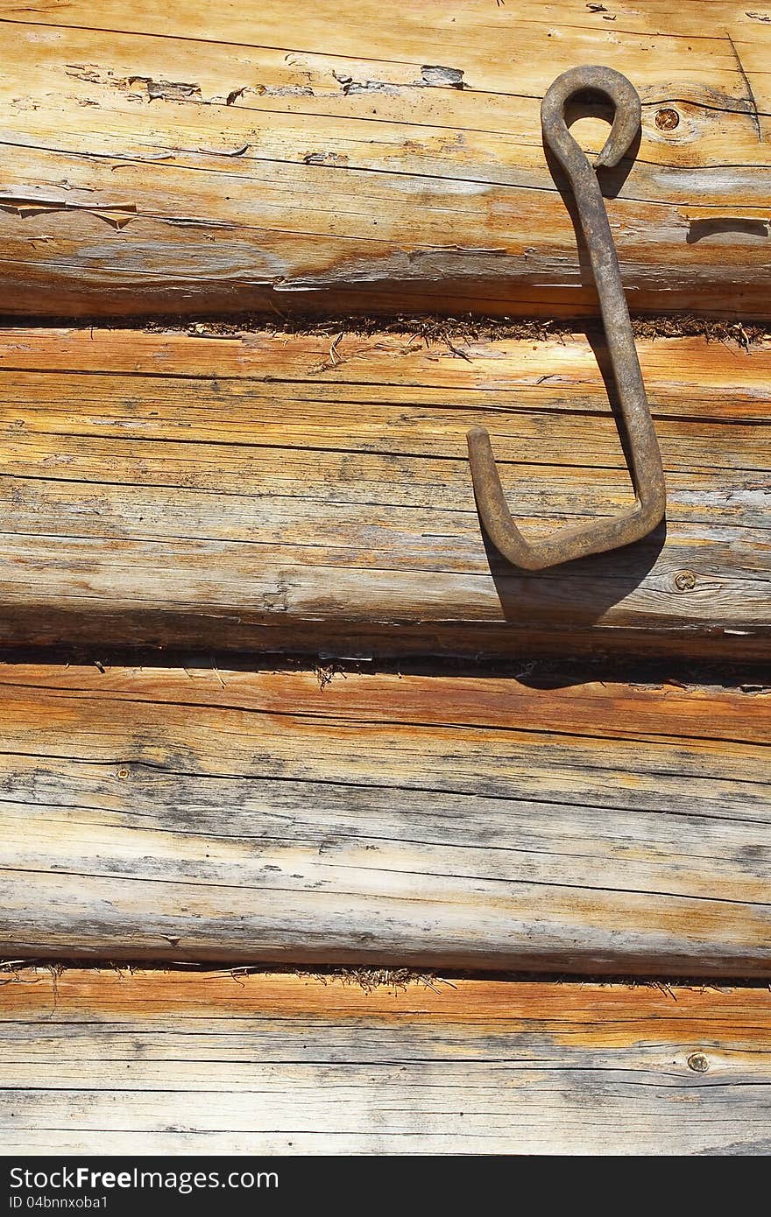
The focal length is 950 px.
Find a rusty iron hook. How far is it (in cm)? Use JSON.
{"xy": [612, 333], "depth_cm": 51.9}
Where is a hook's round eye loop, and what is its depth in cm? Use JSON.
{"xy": [608, 90], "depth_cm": 51.8}
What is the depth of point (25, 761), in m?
0.551
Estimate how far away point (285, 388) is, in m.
0.548
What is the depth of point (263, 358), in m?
0.551
